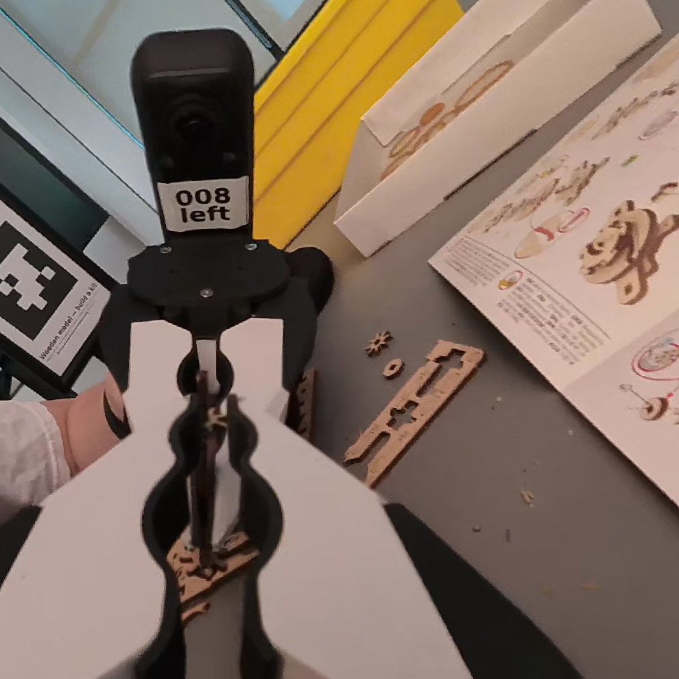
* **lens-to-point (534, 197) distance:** 28 cm
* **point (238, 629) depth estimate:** 21 cm
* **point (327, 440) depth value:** 27 cm
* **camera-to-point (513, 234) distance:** 26 cm
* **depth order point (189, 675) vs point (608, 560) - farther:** Point (189, 675)
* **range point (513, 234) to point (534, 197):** 3 cm
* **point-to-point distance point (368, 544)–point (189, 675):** 18 cm
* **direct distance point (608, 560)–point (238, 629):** 14 cm
